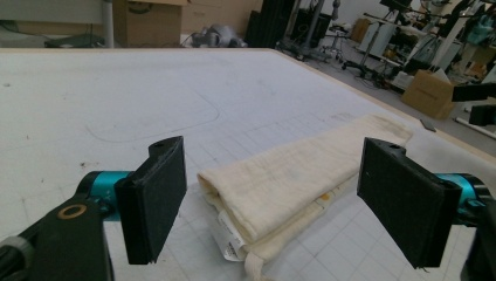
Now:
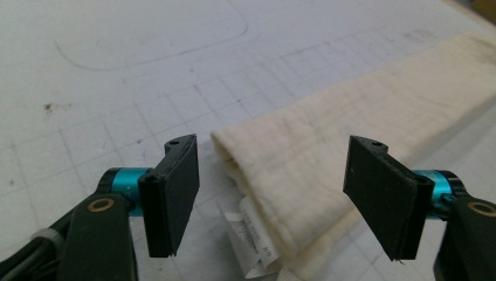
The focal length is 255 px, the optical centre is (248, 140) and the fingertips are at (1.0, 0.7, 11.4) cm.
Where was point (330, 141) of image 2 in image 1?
[278, 178]
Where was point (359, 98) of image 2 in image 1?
[297, 153]
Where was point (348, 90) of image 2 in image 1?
[289, 148]
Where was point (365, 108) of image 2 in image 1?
[302, 159]
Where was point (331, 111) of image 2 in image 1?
[278, 161]
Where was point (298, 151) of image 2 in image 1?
[256, 184]
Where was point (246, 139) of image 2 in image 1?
[220, 174]
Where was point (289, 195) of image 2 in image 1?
[251, 208]
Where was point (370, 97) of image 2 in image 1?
[305, 152]
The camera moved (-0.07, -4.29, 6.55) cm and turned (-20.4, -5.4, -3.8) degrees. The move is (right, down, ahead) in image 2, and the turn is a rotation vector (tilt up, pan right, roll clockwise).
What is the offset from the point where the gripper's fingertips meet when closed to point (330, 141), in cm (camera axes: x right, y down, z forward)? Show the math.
Same point in image 1: (278, 178)
Lens distortion: small
Without the rotation = (278, 178) rotated by (20.4, 5.4, 3.8) degrees = (304, 89)
Shift in y = 89 − 141 = -52 px
Pixels from centre = 89 − 140 = -51 px
Depth = (focal length × move down − pixels from centre × move ahead) ÷ shift = (255 × (-4.29) − (-51) × 6.55) ÷ (-52) = (-1093.95 − (-334.05)) ÷ (-52) = -759.9 ÷ (-52) = 14.6 cm
Right of the camera = (x − centre x) × depth ÷ focal length = (330 − 248) × 14.6 ÷ 255 = 4.7 cm
Down from the camera = (y − centre y) × depth ÷ focal length = (141 − 140) × 14.6 ÷ 255 = 0.1 cm
From the fingertips = (right, down, depth) − fingertips = (4.7, 0.1, 14.6) − (1.0, 0.7, 11.4) = (3.7, -0.6, 3.2) cm
Between the fingers? no
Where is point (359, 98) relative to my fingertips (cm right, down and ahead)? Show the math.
Same point in image 1: (297, 153)
Lens distortion: small
Without the rotation = (297, 153) rotated by (20.4, 5.4, 3.8) degrees = (328, 63)
Shift in y = 63 − 98 = -35 px
Pixels from centre = 63 − 140 = -77 px
Depth = (focal length × move down − pixels from centre × move ahead) ÷ shift = (255 × (-4.29) − (-77) × 6.55) ÷ (-35) = (-1093.95 − (-504.35)) ÷ (-35) = -589.6 ÷ (-35) = 16.8 cm
Right of the camera = (x − centre x) × depth ÷ focal length = (359 − 248) × 16.8 ÷ 255 = 7.3 cm
Down from the camera = (y − centre y) × depth ÷ focal length = (98 − 140) × 16.8 ÷ 255 = -2.8 cm
From the fingertips = (right, down, depth) − fingertips = (7.3, -2.8, 16.8) − (1.0, 0.7, 11.4) = (6.3, -3.5, 5.4) cm
Between the fingers? no
